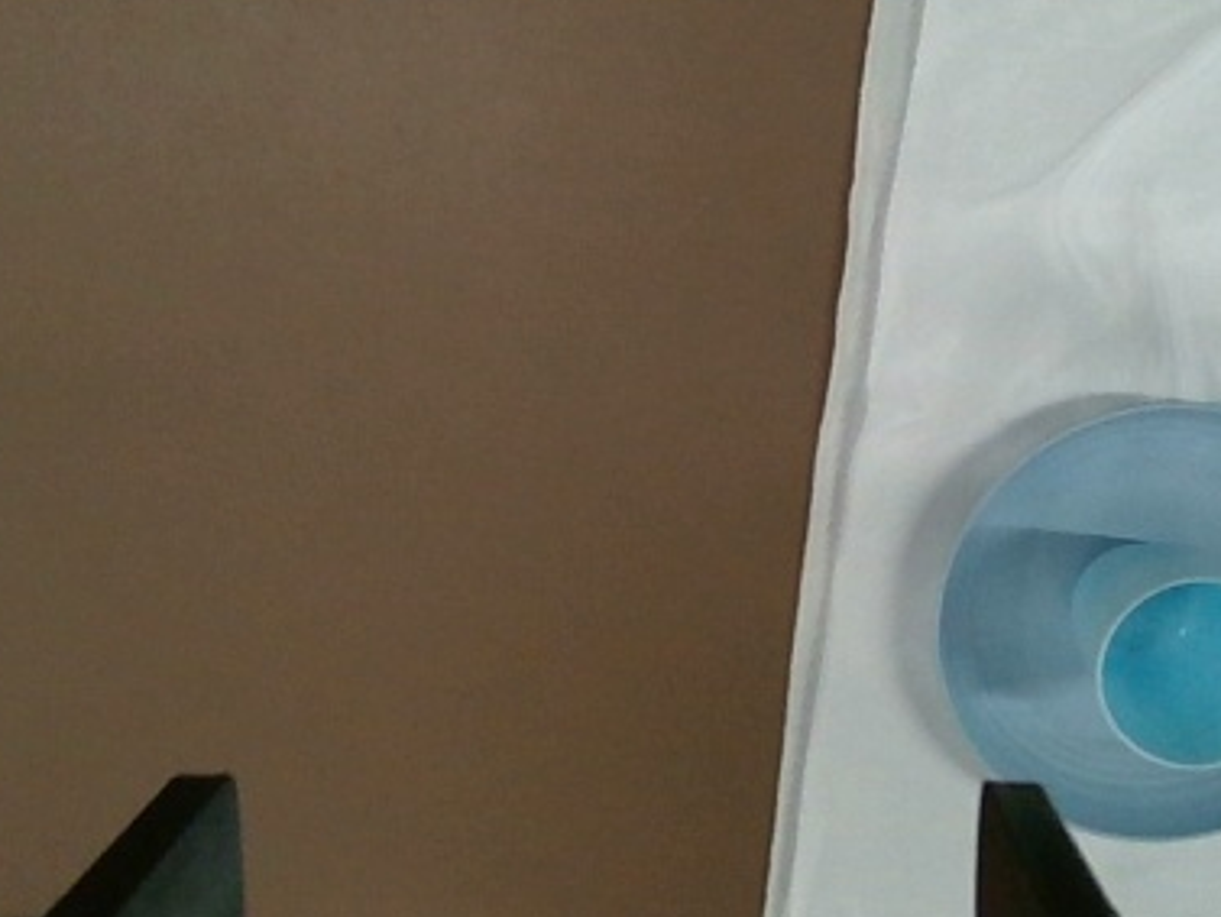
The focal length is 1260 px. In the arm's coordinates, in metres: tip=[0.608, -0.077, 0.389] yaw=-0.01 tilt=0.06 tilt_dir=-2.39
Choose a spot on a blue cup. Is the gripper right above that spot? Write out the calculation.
Blue cup: pixel (1199, 672)
Spot straight below the gripper: (704, 405)
Gap right in the image ≈ 0.206 m
Gap up in the image ≈ -0.110 m
Image right, in the arm's axes = (cos(yaw), sin(yaw)) = (cos(-0.01), sin(-0.01)) = (1.000, -0.010)
Image up, in the arm's axes = (-sin(yaw), cos(yaw)) = (0.010, 1.000)
Move = gap right × image right + gap up × image up = 0.206 × (1.000, -0.010) + (-0.110) × (0.010, 1.000) = (0.205, -0.112) m
Target = tip + move = (0.608, -0.077) + (0.205, -0.112) = (0.813, -0.189) m
Length of the move = √(0.205² + (-0.112)²) = 0.234 m
Lined up (within 0.02 m)? 0.234 ≥ 0.02, so no
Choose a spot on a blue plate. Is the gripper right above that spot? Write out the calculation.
Blue plate: pixel (1031, 597)
Spot straight below the gripper: (704, 405)
Gap right in the image ≈ 0.143 m
Gap up in the image ≈ -0.088 m
Image right, in the arm's axes = (cos(yaw), sin(yaw)) = (cos(-0.01), sin(-0.01)) = (1.000, -0.010)
Image up, in the arm's axes = (-sin(yaw), cos(yaw)) = (0.010, 1.000)
Move = gap right × image right + gap up × image up = 0.143 × (1.000, -0.010) + (-0.088) × (0.010, 1.000) = (0.142, -0.089) m
Target = tip + move = (0.608, -0.077) + (0.142, -0.089) = (0.750, -0.166) m
Length of the move = √(0.142² + (-0.089)²) = 0.168 m
Lined up (within 0.02 m)? 0.168 ≥ 0.02, so no
